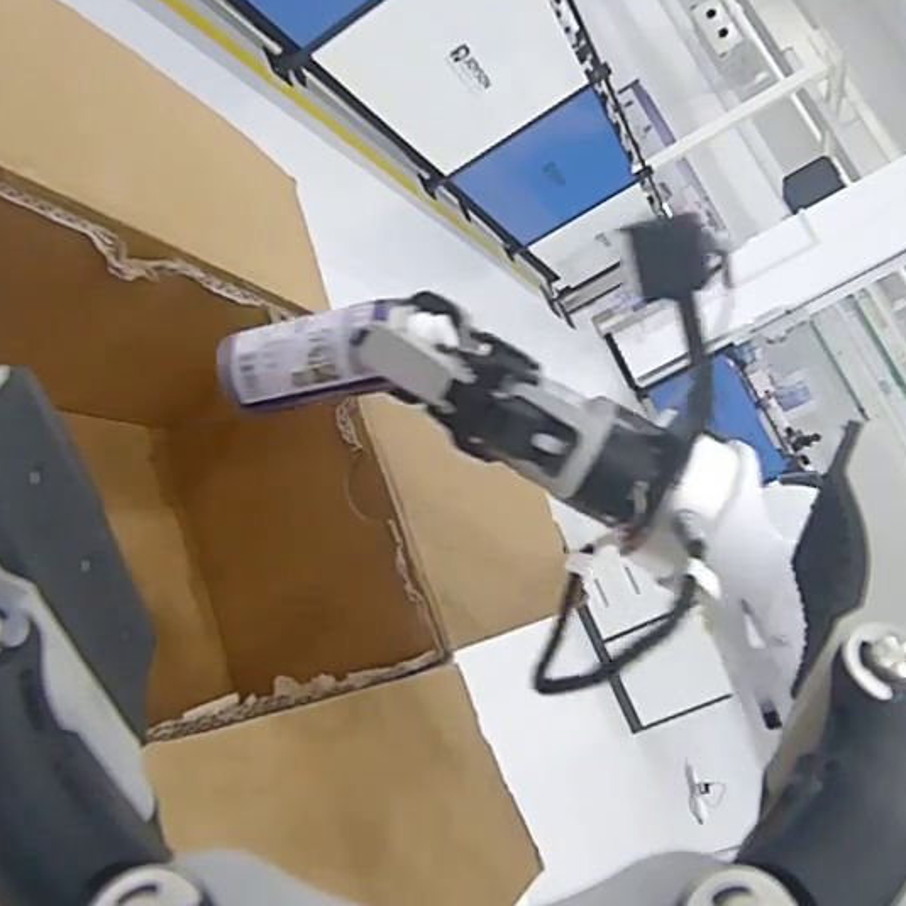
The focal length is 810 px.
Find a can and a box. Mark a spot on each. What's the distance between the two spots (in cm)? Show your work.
Can: at (290, 363), depth ~ 40.5 cm
Box: at (34, 202), depth ~ 34.4 cm
Difference in the image plane ~ 12.1 cm
Depth difference = 40.5 - 34.4 = 6.1 cm
Straight-line distance = sqrt(difference in the image plane**2 + depth difference**2) = sqrt(12.1**2 + 6.1**2) = 13.6 cm
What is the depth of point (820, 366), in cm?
674.8
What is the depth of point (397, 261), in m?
3.392
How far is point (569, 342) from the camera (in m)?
5.643
